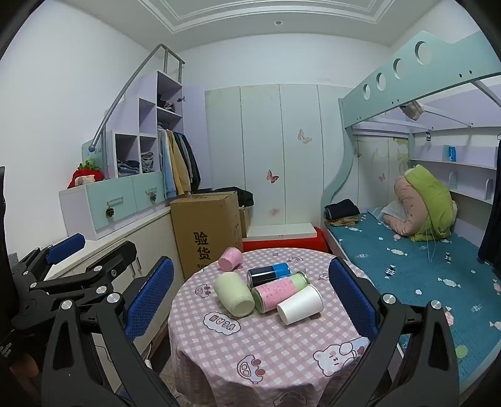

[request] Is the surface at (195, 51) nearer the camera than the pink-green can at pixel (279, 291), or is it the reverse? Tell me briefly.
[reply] Looks like the pink-green can at pixel (279, 291).
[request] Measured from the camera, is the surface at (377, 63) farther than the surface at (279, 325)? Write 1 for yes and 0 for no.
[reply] 1
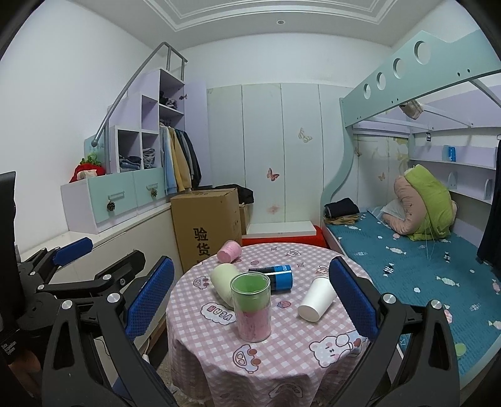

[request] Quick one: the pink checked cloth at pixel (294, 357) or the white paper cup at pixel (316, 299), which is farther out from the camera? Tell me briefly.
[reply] The white paper cup is deeper.
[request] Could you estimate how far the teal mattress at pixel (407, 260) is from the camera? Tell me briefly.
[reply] The depth is 0.87 metres.
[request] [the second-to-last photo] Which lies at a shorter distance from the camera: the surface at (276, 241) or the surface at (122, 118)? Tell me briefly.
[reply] The surface at (122, 118), it seems.
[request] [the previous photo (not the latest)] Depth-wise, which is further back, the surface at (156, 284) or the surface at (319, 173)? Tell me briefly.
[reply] The surface at (319, 173) lies farther out.
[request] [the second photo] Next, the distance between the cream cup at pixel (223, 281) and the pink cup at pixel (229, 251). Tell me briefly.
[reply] Best guess: 0.20 metres.
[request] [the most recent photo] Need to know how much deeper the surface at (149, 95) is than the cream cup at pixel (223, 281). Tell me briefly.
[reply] Something like 0.75 metres.
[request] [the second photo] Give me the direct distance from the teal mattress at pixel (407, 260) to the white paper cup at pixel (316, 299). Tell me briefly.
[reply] Roughly 1.01 metres.
